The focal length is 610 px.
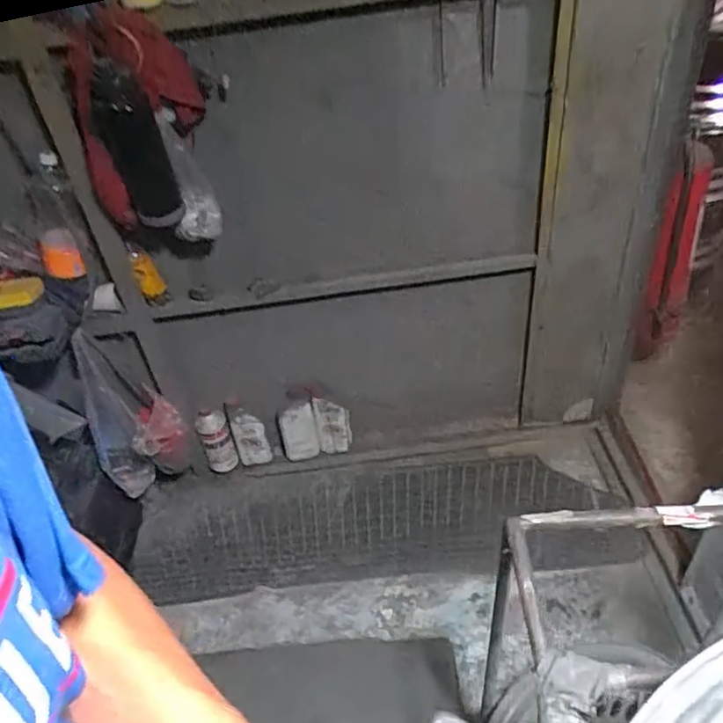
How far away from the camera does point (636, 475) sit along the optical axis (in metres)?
1.593

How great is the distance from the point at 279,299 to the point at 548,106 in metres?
0.712

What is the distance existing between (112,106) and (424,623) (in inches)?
46.55

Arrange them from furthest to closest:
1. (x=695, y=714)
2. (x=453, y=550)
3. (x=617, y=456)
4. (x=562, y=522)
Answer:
(x=617, y=456) → (x=453, y=550) → (x=562, y=522) → (x=695, y=714)

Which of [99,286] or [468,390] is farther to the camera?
[468,390]

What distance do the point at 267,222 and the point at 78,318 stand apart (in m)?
0.466

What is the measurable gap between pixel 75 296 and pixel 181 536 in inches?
25.36

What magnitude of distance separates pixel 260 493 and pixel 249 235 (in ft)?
2.245

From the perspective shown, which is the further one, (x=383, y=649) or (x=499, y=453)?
(x=499, y=453)

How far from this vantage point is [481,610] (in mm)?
1345

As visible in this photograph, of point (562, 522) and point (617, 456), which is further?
point (617, 456)

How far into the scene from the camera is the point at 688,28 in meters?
1.041

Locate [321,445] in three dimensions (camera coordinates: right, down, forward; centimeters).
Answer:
(-10.9, 22.8, 164.7)

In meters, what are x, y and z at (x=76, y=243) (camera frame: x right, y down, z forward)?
(-0.577, -0.239, 1.227)

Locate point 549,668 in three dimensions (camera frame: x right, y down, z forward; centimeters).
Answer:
(18.1, 29.7, 58.6)

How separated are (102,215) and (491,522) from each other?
110.5 centimetres

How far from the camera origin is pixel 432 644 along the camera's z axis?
51.63 inches

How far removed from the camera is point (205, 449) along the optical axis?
157.7 centimetres

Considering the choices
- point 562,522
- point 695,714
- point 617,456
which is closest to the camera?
point 695,714

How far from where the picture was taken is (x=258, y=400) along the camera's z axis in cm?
163.0

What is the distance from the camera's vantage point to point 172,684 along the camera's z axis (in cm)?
38.4

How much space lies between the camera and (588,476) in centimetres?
161.9

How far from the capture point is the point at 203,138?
123.5cm
